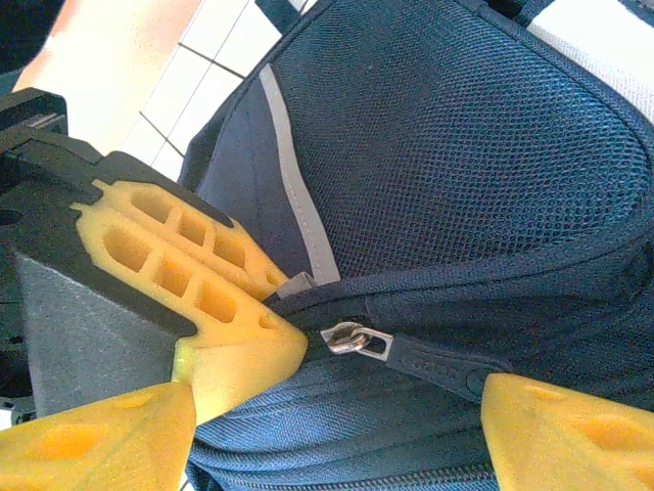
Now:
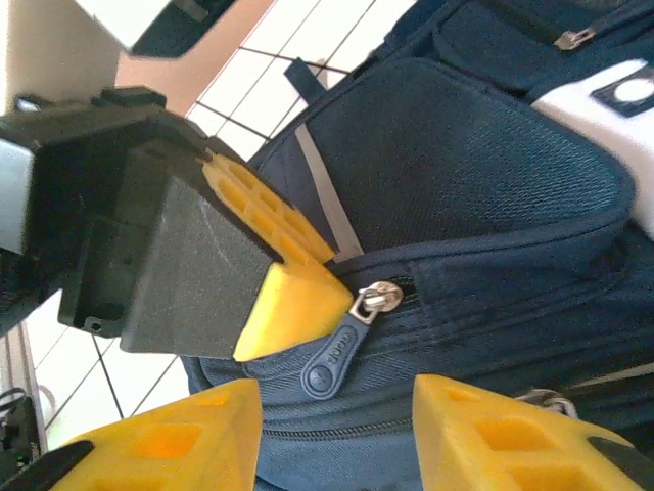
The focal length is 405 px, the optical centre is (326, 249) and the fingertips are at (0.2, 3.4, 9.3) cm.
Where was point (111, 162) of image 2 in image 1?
out of view
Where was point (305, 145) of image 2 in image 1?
[269, 92]
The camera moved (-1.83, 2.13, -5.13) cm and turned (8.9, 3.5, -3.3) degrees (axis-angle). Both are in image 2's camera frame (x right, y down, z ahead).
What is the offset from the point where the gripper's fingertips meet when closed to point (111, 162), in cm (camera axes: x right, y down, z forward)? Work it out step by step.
Same point in image 1: out of view, so can't triangulate
Depth by eye ≈ 10.3 cm
Right of the camera = (x - centre x) × depth / focal length = (111 - 326) × 10.3 / 405 = -5.5 cm
Down from the camera = (y - centre y) × depth / focal length = (162 - 249) × 10.3 / 405 = -2.2 cm
Offset = (right, down, depth) - fingertips = (-5.5, -2.2, 10.3) - (0.2, 3.4, 9.3) = (-5.7, -5.6, 1.0) cm
Between the fingers? no
